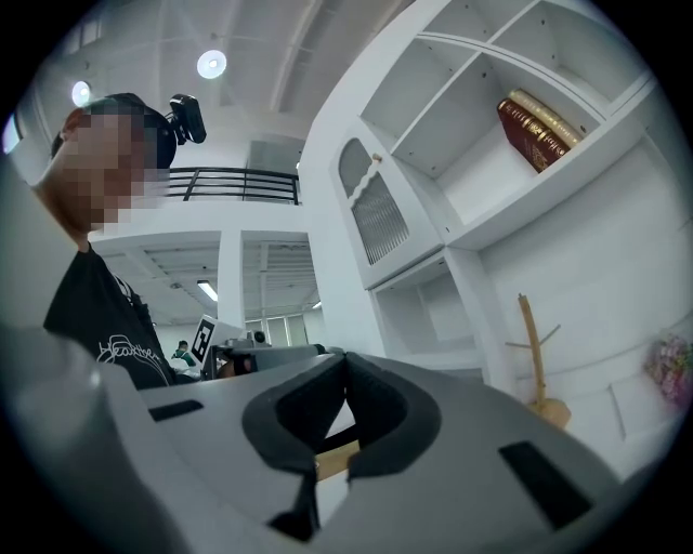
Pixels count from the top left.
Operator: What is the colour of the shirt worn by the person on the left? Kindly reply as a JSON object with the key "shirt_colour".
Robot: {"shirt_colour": "black"}
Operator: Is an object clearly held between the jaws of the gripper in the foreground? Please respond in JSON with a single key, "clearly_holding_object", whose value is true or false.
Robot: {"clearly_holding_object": false}
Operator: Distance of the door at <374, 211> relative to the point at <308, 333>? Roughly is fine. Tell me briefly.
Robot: approx 659 centimeters
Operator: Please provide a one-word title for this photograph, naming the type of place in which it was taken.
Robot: Indoors
